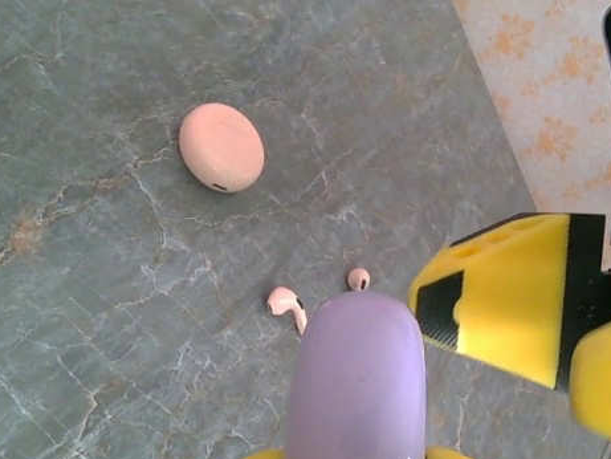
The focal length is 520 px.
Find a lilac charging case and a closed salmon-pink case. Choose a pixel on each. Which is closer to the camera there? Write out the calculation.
Lilac charging case: at (354, 419), depth ≈ 6.6 cm
Closed salmon-pink case: at (222, 146), depth ≈ 27.8 cm
Compare the depths: 6.6 < 27.8
Closer: lilac charging case
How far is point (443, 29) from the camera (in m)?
0.59
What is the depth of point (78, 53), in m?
0.26
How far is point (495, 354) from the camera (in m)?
0.16
